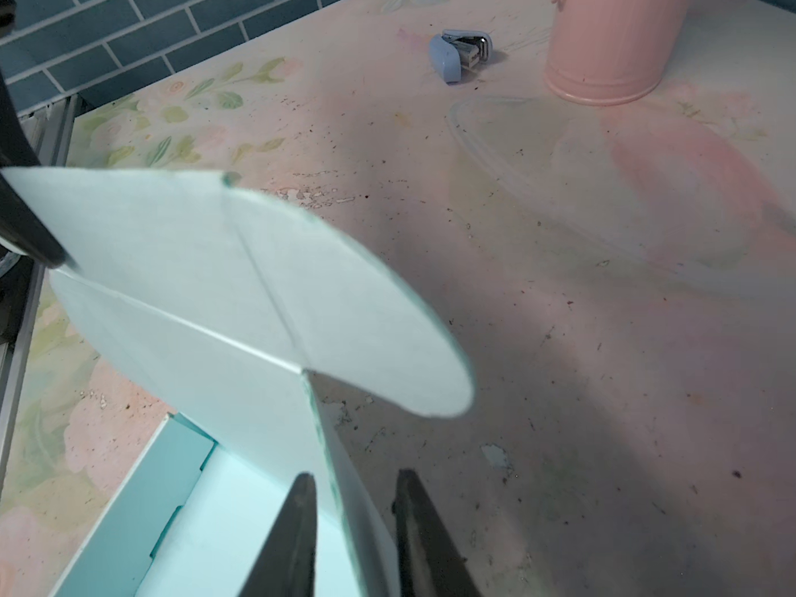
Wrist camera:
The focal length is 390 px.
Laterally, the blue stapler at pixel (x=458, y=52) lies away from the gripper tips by 10.9 centimetres to the right.
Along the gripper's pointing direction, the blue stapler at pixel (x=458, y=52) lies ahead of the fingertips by 35.4 centimetres.
